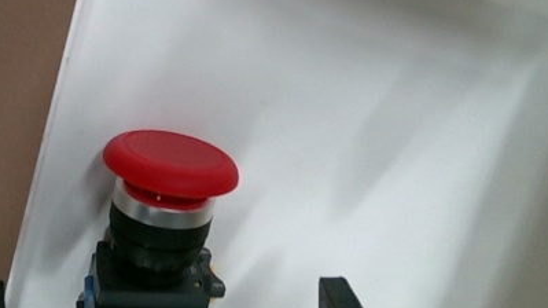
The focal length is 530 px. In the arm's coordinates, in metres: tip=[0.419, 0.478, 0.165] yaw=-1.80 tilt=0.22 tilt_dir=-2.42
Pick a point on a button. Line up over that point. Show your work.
Button: at (150, 272)
Spot straight below the gripper: (161, 287)
Error right in the picture ≈ -0.005 m
Error up in the picture ≈ 0.015 m
Picture right, in the arm's axes = (cos(yaw), sin(yaw)) = (cos(-1.80), sin(-1.80)) = (-0.227, -0.974)
Picture up, in the arm's axes = (-sin(yaw), cos(yaw)) = (0.974, -0.227)
Move = error right × picture right + error up × picture up = -0.005 × (-0.227, -0.974) + 0.015 × (0.974, -0.227) = (0.016, 0.001) m
Goal = tip + move = (0.419, 0.478) + (0.016, 0.001) = (0.435, 0.479) m
Distance to move = √(0.016² + 0.001²) = 0.016 m
Lined up already (within 0.02 m)? 0.016 < 0.02, so yes
